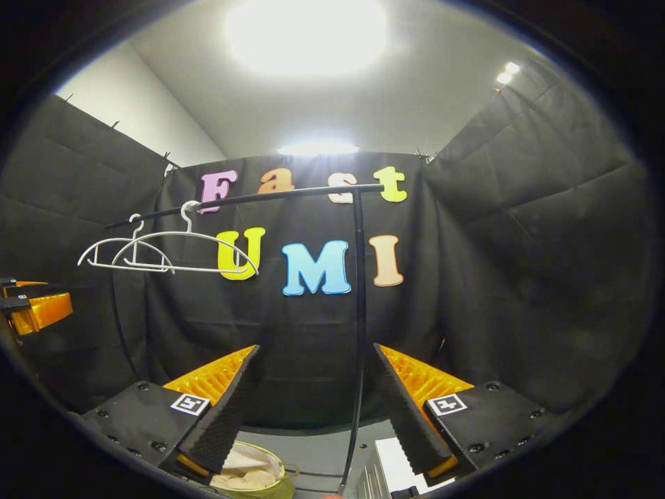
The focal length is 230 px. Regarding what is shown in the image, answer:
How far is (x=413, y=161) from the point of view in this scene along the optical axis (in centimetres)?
132.8

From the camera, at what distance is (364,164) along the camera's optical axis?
4.318 ft

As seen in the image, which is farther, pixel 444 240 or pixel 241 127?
pixel 241 127

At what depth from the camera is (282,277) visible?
3.538 feet

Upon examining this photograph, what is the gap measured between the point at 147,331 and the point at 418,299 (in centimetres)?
153.7

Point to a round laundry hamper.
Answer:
(251,474)

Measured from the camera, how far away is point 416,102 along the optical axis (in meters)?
1.79

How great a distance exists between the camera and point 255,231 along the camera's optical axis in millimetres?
1154

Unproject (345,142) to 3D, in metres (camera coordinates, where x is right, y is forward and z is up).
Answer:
(0.188, 2.627, 1.604)

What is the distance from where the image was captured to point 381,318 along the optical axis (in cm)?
104.4

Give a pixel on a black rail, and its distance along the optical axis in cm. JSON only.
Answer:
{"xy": [262, 197], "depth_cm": 45.8}

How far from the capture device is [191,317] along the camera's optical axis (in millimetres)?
951

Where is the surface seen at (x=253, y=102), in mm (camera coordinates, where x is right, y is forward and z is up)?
(-845, 1859, 1892)

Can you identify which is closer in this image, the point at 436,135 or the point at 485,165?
the point at 485,165

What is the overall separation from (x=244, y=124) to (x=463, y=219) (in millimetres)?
2682

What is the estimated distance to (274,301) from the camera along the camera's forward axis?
1.03 meters

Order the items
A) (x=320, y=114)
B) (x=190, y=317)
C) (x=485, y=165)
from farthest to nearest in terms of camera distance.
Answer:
(x=320, y=114), (x=190, y=317), (x=485, y=165)

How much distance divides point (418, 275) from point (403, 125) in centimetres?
218.4

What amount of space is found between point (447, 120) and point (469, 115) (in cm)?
31.7
